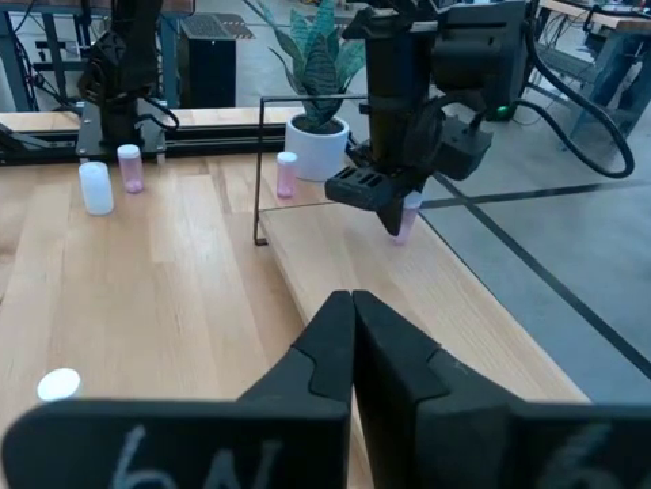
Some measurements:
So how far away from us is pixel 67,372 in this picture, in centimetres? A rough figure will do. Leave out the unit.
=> 30
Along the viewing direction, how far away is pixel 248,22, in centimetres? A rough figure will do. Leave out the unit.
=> 359
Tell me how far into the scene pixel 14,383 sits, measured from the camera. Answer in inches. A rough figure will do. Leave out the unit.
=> 14
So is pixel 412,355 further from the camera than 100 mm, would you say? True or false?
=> false
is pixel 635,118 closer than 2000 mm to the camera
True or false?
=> false
